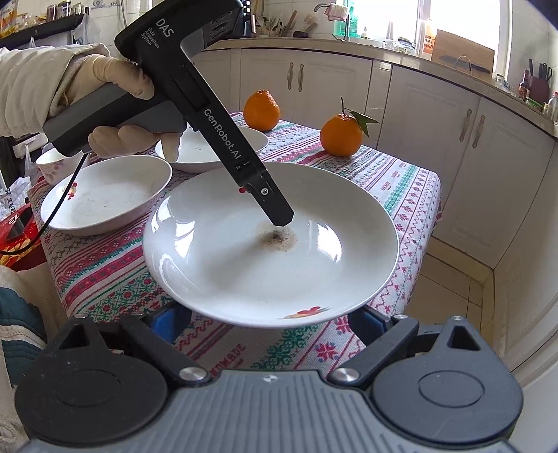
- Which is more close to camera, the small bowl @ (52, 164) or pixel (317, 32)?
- The small bowl @ (52, 164)
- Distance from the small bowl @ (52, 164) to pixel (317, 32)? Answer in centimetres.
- 171.1 centimetres
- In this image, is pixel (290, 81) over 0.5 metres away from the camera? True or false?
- True
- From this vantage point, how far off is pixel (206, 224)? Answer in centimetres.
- 19.1 centimetres
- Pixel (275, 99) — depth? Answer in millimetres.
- 1231 millimetres
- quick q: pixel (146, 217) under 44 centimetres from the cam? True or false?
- True
